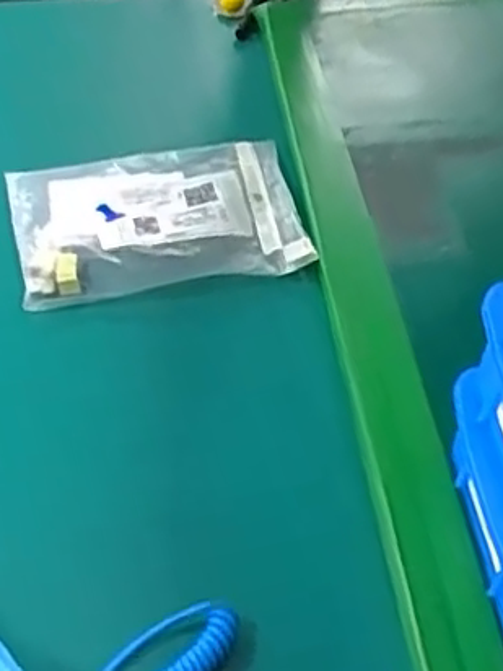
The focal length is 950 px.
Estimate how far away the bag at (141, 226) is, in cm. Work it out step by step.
Edges: (16, 244), (294, 202)
Real span: about 14.3 cm
Span in pixels = sqrt((294 - 16)^2 + (244 - 202)^2) = 281 px
Distance from the camera = focal length * real span / span in pixels = 950 * 14.3 / 281 = 48.3 cm
